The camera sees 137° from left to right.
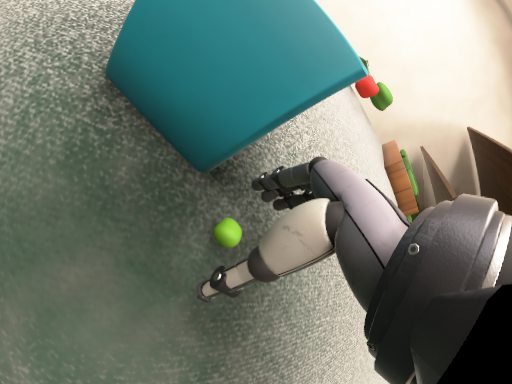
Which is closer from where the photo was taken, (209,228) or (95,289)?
(95,289)

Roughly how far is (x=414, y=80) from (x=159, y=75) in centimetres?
234.2

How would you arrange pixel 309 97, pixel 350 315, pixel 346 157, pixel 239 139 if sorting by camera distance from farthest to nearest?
pixel 346 157 > pixel 350 315 > pixel 239 139 > pixel 309 97

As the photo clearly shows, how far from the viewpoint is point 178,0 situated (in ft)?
0.25

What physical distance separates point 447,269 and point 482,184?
263.1cm

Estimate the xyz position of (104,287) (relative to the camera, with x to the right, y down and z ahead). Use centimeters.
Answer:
(-8.6, 5.4, 9.1)

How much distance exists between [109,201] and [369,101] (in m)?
2.32

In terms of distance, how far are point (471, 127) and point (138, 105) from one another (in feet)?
8.15

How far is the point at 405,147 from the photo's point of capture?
1823 millimetres

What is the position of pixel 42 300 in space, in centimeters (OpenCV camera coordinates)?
(-11.3, 5.7, 6.1)

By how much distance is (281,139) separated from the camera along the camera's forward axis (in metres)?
0.28

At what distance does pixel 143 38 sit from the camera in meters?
0.10

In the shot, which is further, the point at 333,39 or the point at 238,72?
the point at 238,72

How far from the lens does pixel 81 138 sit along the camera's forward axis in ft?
0.34

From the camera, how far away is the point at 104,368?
0.227 ft

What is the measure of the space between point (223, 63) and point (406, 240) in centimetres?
11.2

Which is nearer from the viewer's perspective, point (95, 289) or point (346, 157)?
point (95, 289)

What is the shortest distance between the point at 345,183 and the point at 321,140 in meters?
0.35

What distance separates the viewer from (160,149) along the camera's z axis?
14.8 centimetres

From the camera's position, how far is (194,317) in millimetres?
125

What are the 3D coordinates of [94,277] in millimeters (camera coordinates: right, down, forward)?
(-91, 48, 89)

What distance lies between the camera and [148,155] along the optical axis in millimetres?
139

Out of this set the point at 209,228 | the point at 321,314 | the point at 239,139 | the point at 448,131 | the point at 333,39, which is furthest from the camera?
the point at 448,131
